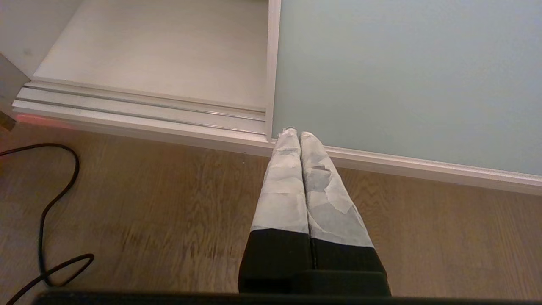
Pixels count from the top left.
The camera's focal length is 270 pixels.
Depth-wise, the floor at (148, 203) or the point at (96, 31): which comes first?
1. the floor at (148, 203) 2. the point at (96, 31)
1.
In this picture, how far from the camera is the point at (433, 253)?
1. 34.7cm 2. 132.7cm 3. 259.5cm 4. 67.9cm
4.
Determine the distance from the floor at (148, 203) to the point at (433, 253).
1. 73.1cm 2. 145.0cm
1.
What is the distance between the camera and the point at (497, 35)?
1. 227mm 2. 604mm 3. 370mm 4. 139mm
3.
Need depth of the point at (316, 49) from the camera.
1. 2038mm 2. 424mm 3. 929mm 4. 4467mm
2.
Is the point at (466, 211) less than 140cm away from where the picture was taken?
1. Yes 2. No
1.
